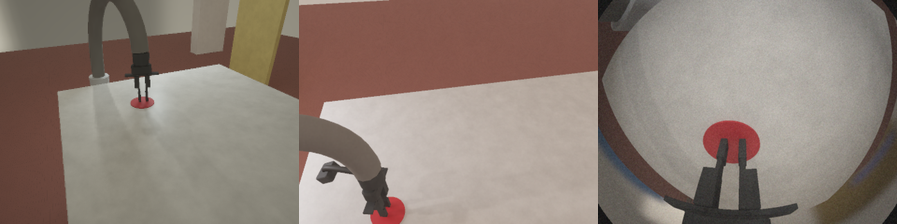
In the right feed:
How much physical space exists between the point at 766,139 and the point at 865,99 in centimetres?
24.1

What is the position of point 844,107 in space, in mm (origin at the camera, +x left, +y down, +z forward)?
(-176, -9, 142)

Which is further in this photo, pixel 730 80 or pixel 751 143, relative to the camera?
pixel 751 143

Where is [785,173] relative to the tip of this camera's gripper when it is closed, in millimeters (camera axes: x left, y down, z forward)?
(-108, 98, 60)

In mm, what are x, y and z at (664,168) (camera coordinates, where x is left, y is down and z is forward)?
(220, 149, 202)

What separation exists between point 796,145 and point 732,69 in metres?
0.16

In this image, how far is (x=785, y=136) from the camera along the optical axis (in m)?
0.16

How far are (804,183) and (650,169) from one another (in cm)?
269.0

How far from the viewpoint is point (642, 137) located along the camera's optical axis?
6.07 inches

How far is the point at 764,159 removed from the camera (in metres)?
0.18

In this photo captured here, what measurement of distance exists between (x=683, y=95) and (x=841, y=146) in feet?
1.14

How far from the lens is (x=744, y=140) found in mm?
147

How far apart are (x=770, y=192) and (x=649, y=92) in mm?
379

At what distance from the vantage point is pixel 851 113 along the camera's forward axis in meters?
0.15

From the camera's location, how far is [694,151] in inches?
6.62

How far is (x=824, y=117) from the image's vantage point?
0.490 ft

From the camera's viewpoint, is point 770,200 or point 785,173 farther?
point 770,200

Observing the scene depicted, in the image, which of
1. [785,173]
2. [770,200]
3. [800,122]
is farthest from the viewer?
[770,200]

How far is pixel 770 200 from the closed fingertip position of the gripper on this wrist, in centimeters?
34.1

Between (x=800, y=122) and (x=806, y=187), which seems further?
(x=806, y=187)

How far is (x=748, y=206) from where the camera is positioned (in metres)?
0.06

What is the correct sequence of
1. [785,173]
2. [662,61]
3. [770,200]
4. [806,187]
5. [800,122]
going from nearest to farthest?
1. [662,61]
2. [800,122]
3. [785,173]
4. [806,187]
5. [770,200]

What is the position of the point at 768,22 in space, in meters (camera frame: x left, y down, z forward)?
(-0.023, -0.099, 0.089)

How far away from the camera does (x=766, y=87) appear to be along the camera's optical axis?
0.12m

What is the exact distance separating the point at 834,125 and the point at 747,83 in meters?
0.18

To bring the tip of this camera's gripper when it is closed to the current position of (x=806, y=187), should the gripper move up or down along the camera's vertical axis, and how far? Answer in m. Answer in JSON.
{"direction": "down", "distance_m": 0.231}

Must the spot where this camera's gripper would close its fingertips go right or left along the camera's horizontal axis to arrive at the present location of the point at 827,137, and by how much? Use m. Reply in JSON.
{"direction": "right", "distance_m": 0.177}
